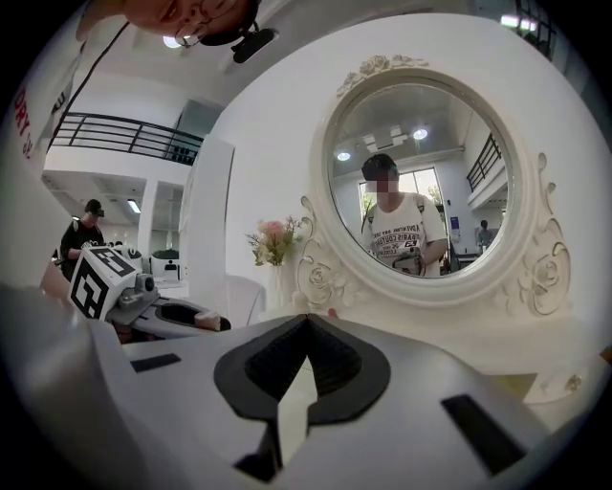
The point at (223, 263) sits ninety-three centimetres from the camera.
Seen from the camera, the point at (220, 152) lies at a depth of ninety-two centimetres.
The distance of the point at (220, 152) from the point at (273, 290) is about one hundred fourteen centimetres.
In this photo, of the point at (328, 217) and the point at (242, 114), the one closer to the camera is the point at (328, 217).
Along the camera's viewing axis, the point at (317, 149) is thirty-nine centimetres out.
